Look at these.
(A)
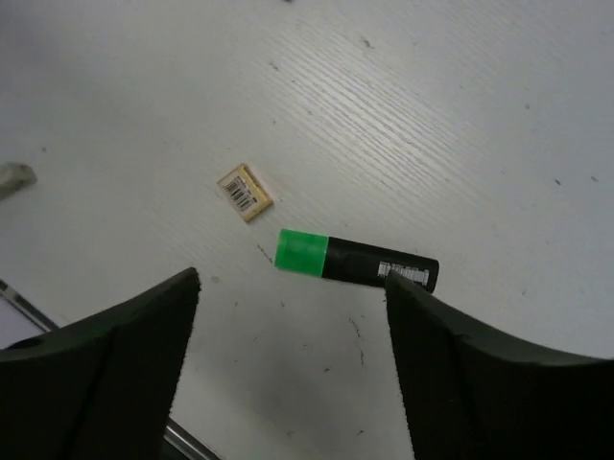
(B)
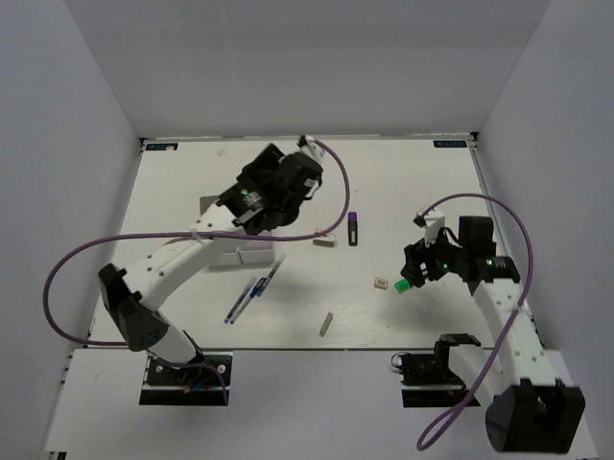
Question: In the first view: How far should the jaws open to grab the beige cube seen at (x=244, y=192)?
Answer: 0.9 in

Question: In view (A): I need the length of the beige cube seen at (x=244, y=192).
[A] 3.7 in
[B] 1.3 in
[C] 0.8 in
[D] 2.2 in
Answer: [B]

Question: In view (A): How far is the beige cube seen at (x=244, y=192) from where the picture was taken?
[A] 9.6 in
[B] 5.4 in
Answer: [A]

